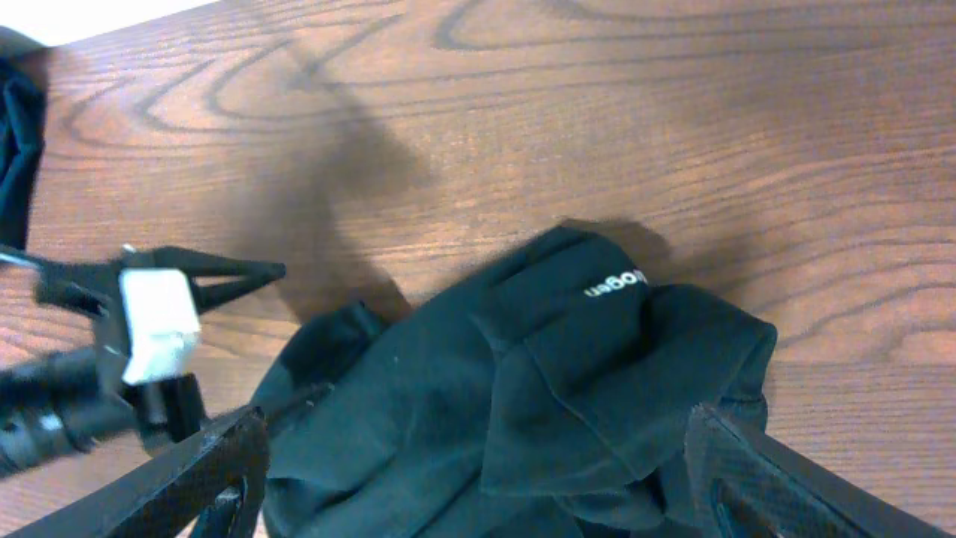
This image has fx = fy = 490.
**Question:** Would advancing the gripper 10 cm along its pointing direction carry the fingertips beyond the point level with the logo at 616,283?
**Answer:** nope

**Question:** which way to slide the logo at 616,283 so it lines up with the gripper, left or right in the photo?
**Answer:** left

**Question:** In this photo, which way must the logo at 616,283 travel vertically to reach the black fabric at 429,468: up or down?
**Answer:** down

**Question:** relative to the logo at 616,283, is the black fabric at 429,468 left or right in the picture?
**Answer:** left

